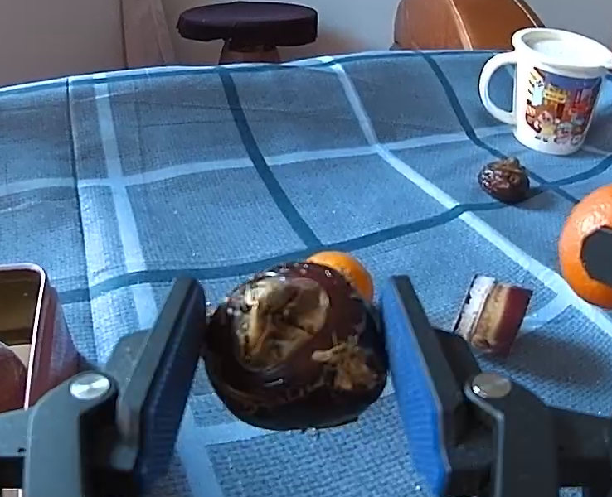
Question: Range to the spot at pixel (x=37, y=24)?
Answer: 1.509m

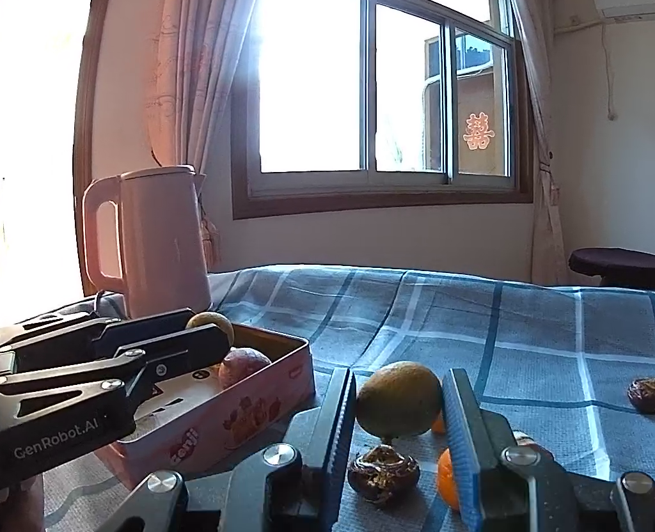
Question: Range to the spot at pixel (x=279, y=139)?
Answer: 1.460m

